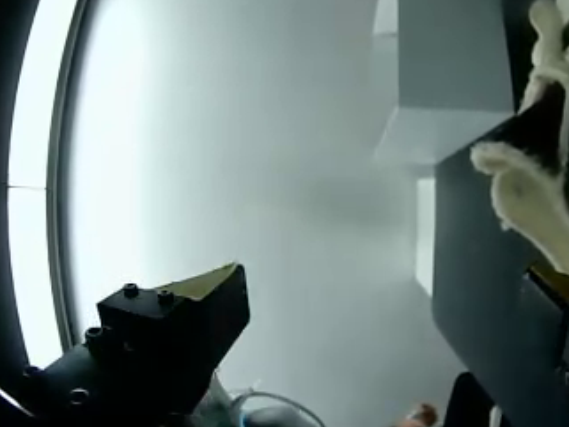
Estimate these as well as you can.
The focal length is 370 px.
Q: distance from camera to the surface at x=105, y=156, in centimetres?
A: Maybe 180.5 centimetres.
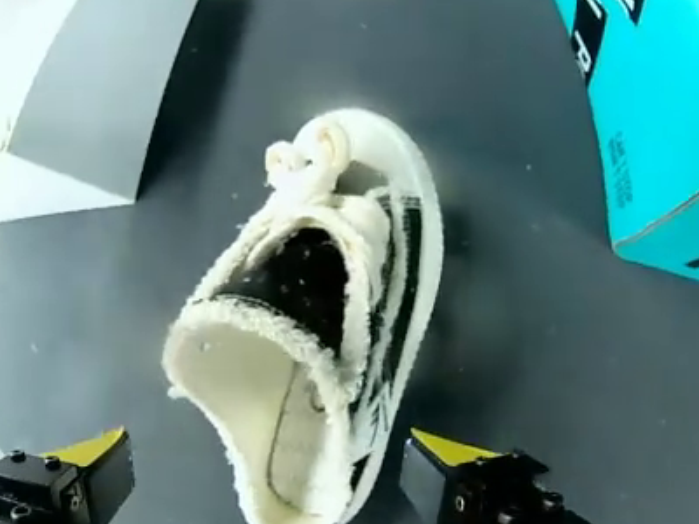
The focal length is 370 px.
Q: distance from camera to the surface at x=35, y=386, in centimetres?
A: Maybe 29.8 centimetres.
